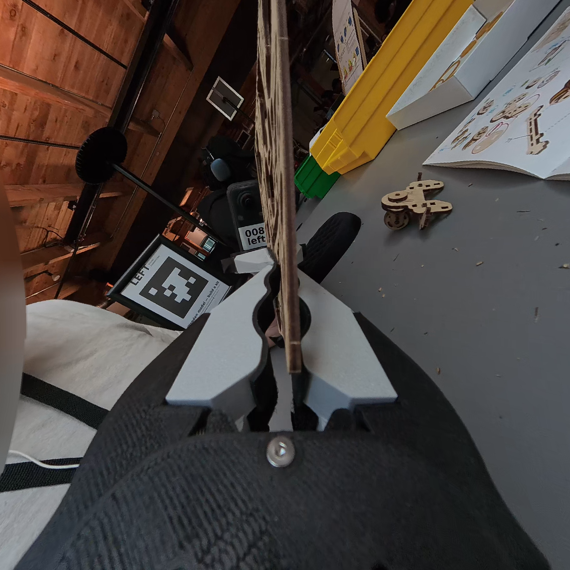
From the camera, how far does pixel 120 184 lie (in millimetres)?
4540

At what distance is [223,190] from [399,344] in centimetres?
114.9

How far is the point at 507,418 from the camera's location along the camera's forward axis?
85 mm

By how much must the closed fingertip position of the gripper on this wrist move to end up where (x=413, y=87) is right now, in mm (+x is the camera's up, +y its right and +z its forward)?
(300, 205, 227)

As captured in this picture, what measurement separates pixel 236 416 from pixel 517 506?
0.088 metres

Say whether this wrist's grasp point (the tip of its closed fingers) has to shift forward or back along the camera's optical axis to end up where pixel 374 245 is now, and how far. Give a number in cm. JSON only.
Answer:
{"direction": "forward", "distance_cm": 9.2}

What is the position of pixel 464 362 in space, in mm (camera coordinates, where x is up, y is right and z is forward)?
(-35, 80, 107)

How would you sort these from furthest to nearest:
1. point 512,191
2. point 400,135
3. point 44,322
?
1. point 400,135
2. point 44,322
3. point 512,191

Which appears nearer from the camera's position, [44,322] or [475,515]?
[475,515]

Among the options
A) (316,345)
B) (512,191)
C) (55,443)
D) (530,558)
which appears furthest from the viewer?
(55,443)

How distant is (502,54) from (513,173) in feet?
0.599

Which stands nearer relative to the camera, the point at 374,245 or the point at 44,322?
the point at 374,245

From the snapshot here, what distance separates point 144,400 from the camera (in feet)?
0.210

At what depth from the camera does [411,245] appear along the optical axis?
0.191 meters

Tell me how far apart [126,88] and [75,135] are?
0.974 m

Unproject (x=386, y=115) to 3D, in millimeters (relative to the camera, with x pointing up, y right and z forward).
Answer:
(290, 174, 411)

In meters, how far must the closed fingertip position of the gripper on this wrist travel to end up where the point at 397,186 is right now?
0.210

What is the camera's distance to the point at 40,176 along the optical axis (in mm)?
3153

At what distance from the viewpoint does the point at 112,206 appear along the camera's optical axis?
480.7 centimetres

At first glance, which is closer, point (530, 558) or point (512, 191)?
point (530, 558)

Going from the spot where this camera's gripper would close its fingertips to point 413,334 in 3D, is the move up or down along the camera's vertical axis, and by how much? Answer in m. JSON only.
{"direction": "down", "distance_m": 0.042}

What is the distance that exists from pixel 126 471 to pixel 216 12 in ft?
19.385

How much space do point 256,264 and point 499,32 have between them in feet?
1.017

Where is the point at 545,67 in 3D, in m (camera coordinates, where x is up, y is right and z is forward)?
(0.149, 0.179, 0.164)

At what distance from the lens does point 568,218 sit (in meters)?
0.105

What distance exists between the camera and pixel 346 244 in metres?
0.298

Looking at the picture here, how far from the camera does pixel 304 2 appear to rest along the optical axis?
4.794 meters
